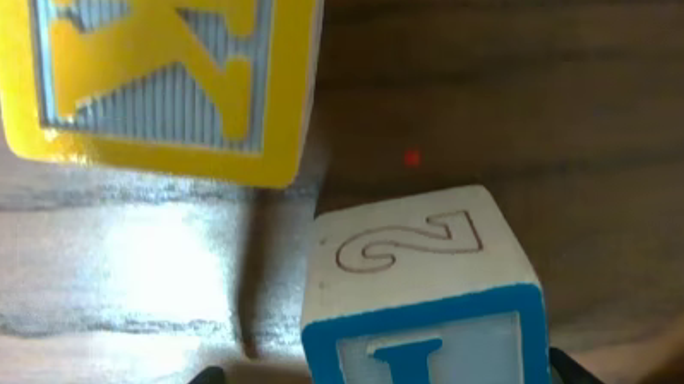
Need to know if pixel (549, 168) is further from the camera than pixel (360, 343). yes
camera to pixel (174, 376) distance pls
Round it. Depth: 11 cm.
How far from the camera would you say pixel (580, 131) is? Round it. The camera is 9 cm from pixel (580, 131).
distance from camera to pixel (362, 139)? Round it. 9 cm.
Estimate the camera's range to pixel (372, 235). Round it. Pixel (372, 235) sits about 8 cm away.
Please verify whether the lens is less than 5 cm from pixel (100, 359). no
